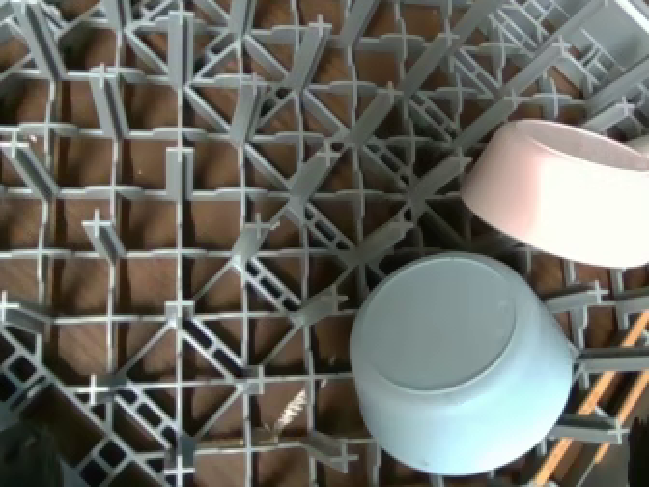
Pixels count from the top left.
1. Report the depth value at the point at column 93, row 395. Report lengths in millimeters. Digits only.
352
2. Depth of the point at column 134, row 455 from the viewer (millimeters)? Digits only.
350
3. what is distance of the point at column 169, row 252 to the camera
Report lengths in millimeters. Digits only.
379
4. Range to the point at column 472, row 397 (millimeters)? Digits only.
289
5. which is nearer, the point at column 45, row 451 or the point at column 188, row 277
point at column 45, row 451
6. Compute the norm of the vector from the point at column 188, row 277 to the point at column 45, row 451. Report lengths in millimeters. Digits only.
291
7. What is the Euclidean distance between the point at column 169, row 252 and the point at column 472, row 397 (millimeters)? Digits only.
196
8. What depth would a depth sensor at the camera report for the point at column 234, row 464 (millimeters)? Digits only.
365
